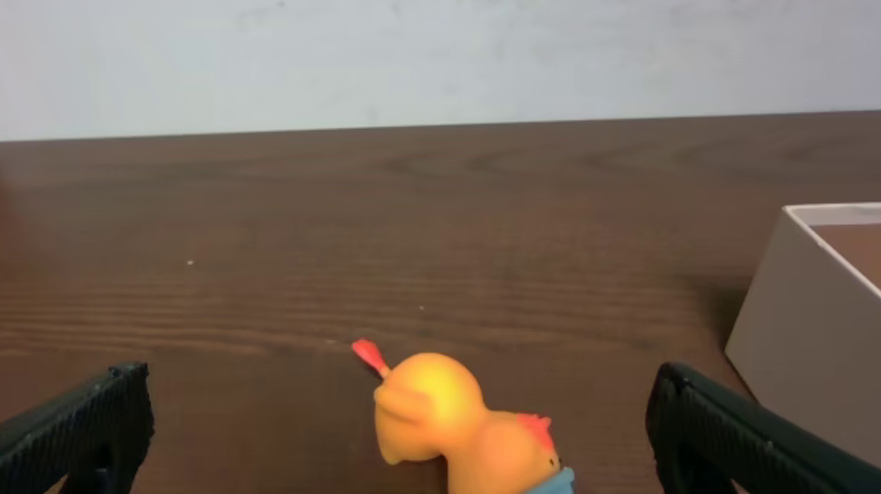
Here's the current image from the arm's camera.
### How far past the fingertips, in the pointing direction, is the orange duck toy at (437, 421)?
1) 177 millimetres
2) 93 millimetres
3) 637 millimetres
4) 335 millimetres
2)

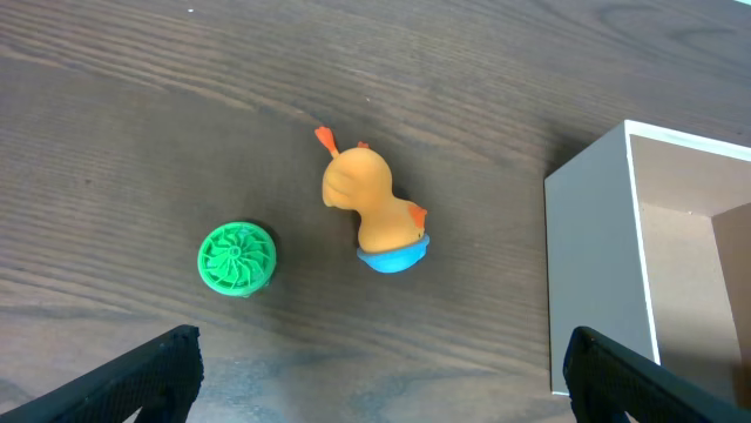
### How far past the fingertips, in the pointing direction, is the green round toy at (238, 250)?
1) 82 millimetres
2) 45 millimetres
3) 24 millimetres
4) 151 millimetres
4)

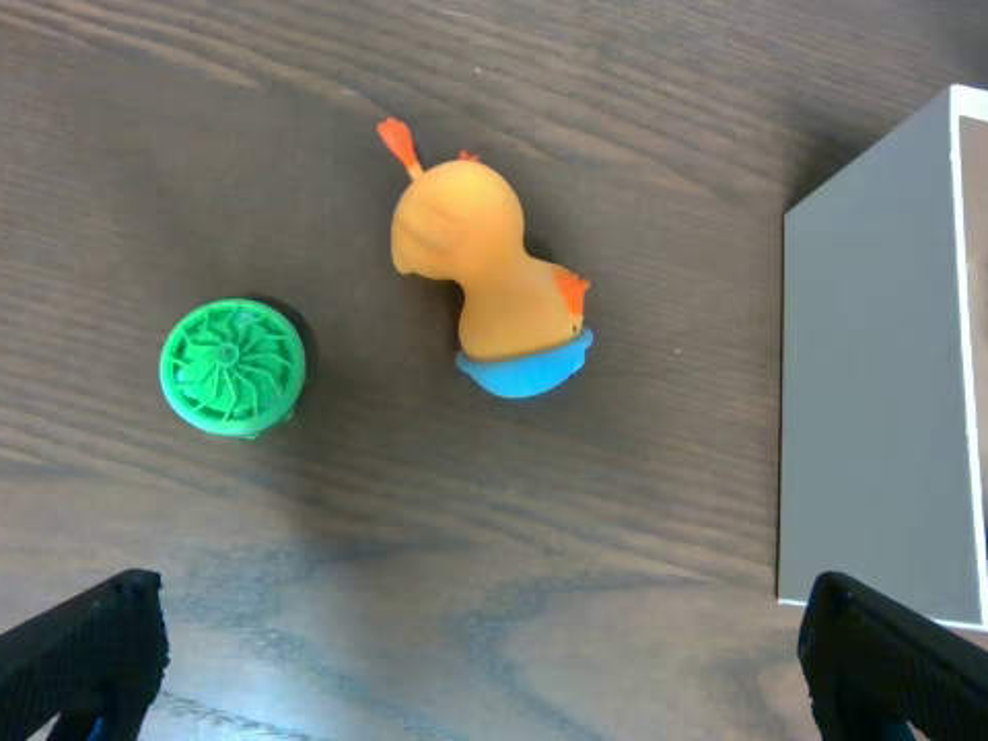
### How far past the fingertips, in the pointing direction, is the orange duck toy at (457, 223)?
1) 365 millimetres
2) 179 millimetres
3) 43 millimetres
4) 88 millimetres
2)

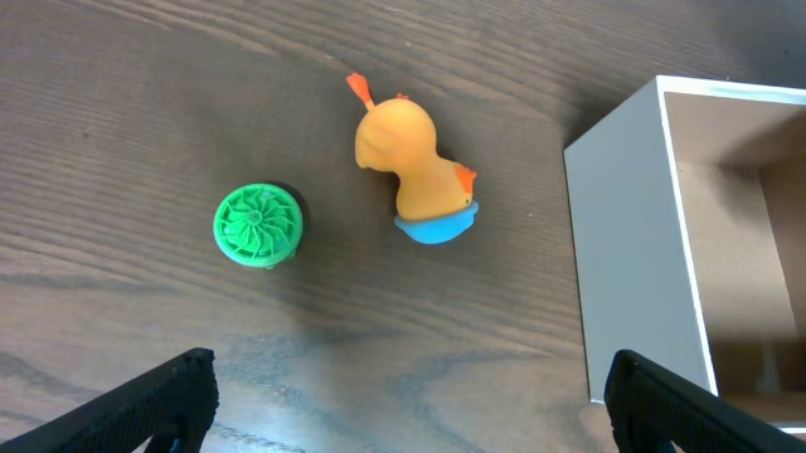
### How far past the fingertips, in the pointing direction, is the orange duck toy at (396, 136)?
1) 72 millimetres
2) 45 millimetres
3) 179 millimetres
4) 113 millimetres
3)

